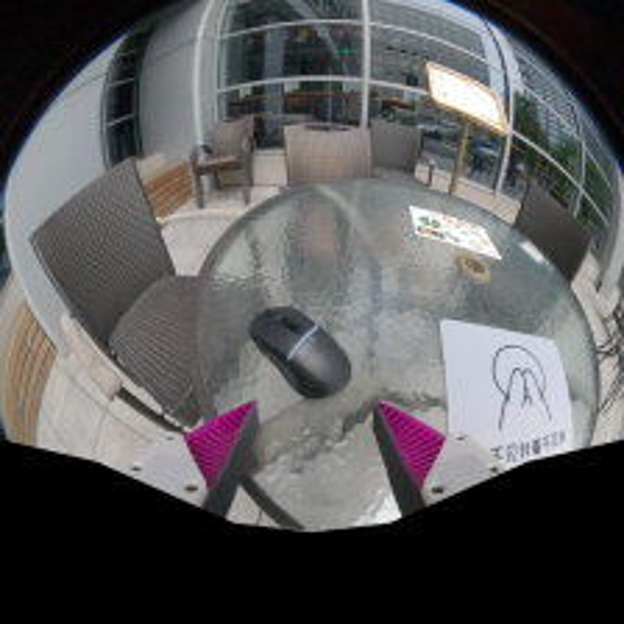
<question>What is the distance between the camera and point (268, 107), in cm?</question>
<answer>216.2 cm</answer>
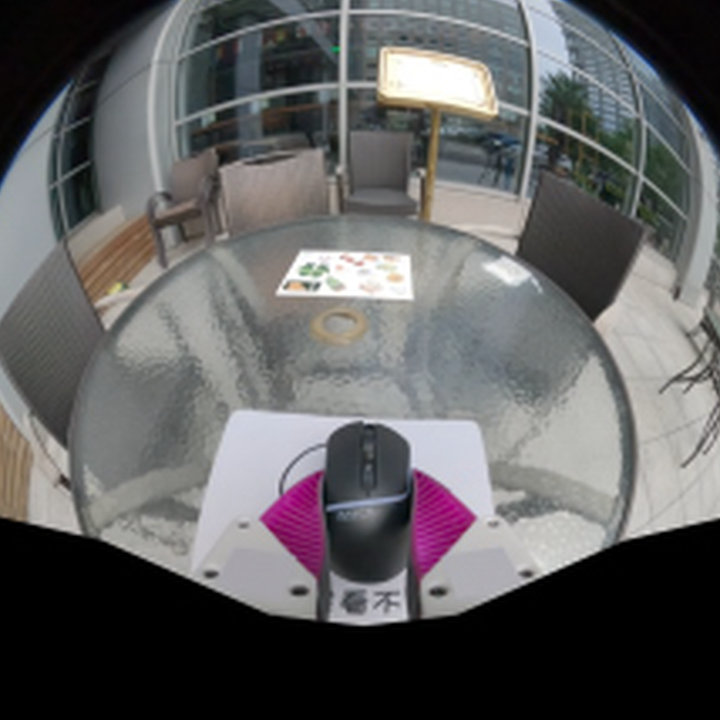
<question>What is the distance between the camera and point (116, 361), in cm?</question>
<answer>35.8 cm</answer>
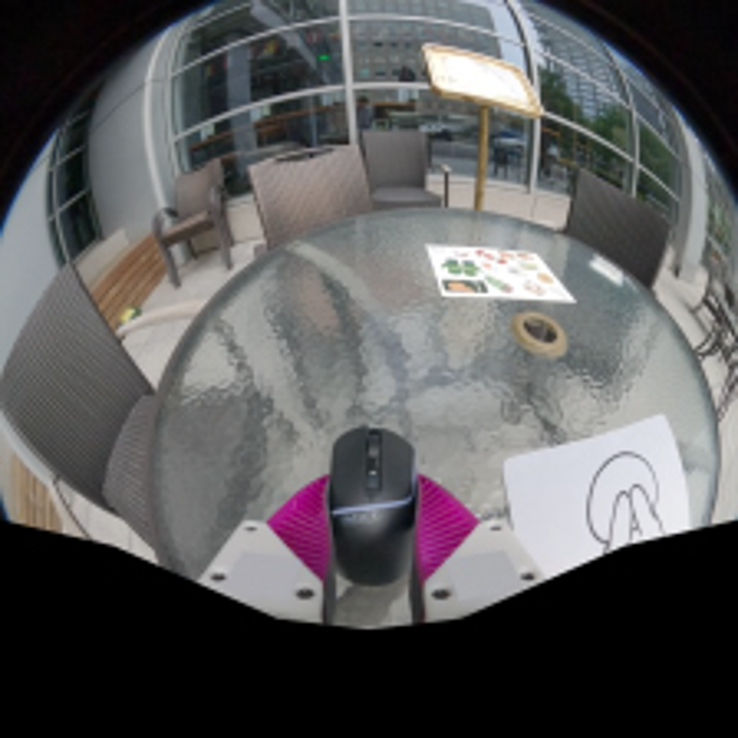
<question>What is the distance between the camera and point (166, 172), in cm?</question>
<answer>167.6 cm</answer>
